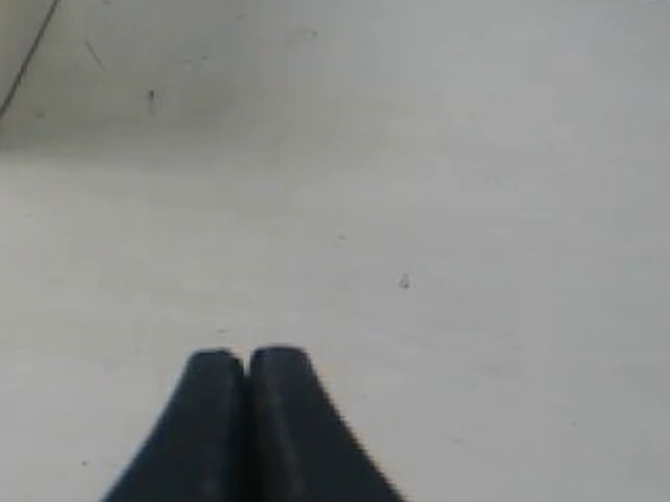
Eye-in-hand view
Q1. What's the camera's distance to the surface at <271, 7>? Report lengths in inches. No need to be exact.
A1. 25

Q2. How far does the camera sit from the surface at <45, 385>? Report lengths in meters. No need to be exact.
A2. 0.36

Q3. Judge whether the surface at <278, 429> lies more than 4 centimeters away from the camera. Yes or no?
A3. yes

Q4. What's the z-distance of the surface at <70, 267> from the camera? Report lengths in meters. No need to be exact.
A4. 0.41

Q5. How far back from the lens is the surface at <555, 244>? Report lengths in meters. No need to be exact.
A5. 0.46

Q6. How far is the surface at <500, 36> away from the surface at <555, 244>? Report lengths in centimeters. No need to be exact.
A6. 20

